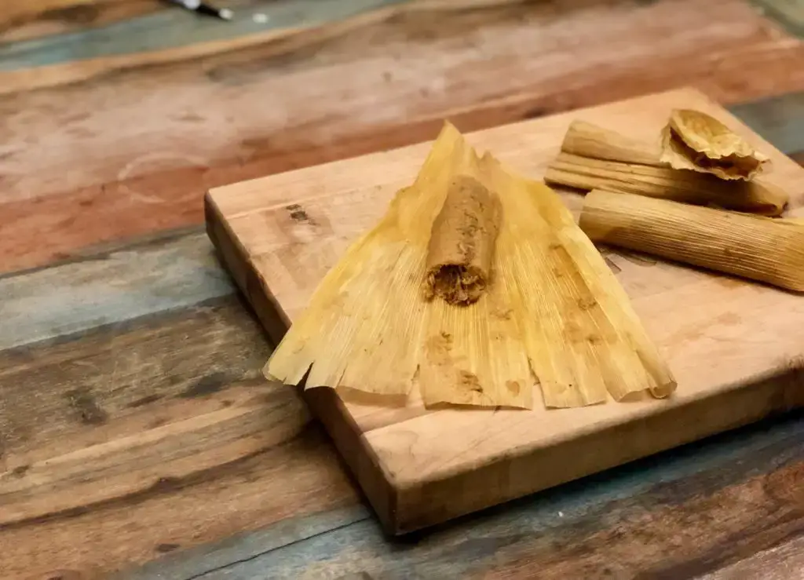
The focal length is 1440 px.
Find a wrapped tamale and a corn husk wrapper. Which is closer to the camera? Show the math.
Wrapped tamale: at (650, 174), depth: about 78.6 cm
Corn husk wrapper: at (490, 333), depth: about 70.6 cm
Depths: 70.6 < 78.6
Answer: corn husk wrapper
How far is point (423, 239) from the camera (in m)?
0.75
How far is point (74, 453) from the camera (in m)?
0.69
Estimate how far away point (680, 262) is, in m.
0.76
